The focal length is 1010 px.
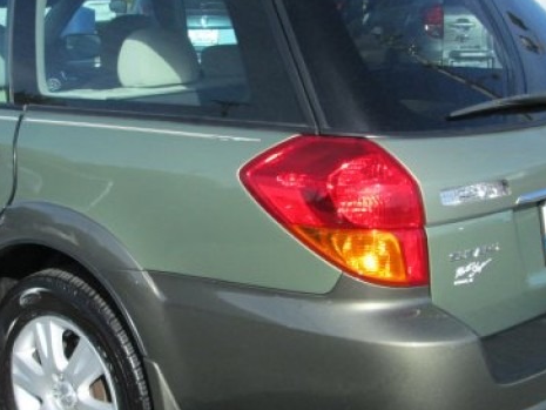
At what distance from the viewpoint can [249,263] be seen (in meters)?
2.55

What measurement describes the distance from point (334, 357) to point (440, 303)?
311mm

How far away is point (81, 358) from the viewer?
2.97 meters

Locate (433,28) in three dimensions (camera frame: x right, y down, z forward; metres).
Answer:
(0.45, -0.50, 2.92)

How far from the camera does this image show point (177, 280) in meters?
2.65

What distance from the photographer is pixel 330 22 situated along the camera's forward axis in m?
2.67

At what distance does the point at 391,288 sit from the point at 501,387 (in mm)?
394

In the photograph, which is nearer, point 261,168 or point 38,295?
point 261,168

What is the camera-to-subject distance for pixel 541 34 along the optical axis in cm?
344

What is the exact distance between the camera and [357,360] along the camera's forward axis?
8.11 ft

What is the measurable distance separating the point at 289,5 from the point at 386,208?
61 centimetres

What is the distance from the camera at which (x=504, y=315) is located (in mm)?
2774

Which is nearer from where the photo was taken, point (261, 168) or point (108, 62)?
point (261, 168)

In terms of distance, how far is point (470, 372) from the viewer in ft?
8.34

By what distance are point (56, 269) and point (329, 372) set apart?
962 mm

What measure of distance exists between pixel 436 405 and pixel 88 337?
102cm

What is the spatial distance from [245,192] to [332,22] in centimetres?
51

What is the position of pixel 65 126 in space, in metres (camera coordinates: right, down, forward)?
(-0.62, -0.24, 2.97)

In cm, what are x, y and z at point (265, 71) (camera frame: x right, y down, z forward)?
(-2, -35, 265)

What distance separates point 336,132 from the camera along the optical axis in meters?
2.54

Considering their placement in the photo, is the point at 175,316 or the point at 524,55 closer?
the point at 175,316
